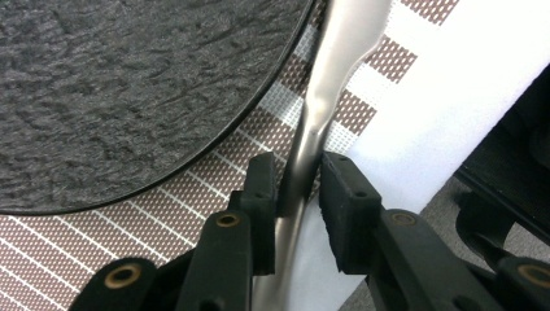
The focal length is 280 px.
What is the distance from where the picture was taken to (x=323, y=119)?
9.2cm

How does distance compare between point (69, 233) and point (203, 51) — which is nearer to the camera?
point (203, 51)

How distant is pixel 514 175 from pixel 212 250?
1.003 ft

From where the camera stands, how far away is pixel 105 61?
10.3 cm

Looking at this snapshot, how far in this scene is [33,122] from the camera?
0.353 feet

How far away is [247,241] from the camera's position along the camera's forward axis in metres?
0.062

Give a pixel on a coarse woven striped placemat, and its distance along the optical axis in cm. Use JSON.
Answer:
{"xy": [213, 195], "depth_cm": 11.7}

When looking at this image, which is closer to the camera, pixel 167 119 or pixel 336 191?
pixel 336 191

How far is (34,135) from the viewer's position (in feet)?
0.355

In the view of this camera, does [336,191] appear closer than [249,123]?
Yes

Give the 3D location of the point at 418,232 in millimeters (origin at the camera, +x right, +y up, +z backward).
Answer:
(33, -18, -65)

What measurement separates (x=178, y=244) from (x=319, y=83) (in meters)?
0.089

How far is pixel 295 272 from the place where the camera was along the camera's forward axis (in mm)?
119

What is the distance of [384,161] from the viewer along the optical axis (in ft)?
0.363

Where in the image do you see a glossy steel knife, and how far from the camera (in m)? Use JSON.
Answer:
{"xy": [337, 71], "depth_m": 0.086}

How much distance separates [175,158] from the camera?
0.105 metres

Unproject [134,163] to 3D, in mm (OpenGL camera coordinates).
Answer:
(-54, -3, -108)

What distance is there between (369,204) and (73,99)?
11.1 cm

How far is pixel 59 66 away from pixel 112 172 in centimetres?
4.4
